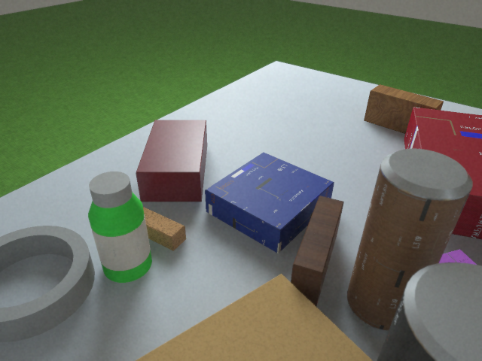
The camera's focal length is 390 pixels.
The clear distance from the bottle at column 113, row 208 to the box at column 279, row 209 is 8 centimeters.
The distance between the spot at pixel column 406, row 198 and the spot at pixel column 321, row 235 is 10 centimeters.
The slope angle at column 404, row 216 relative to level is 90 degrees.
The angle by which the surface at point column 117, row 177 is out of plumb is 90 degrees.
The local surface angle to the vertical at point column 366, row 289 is 0 degrees.
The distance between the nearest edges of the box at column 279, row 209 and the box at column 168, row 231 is 4 centimeters.
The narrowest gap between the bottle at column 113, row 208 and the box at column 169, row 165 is 7 centimeters.
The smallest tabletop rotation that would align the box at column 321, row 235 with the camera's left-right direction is 68 degrees.
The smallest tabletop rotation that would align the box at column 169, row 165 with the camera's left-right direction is 89 degrees.
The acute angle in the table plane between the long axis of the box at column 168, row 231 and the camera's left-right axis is 32 degrees.
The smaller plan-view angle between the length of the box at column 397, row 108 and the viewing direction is 51 degrees.
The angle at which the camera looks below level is 35 degrees.
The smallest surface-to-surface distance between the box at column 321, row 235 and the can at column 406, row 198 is 2 centimeters.
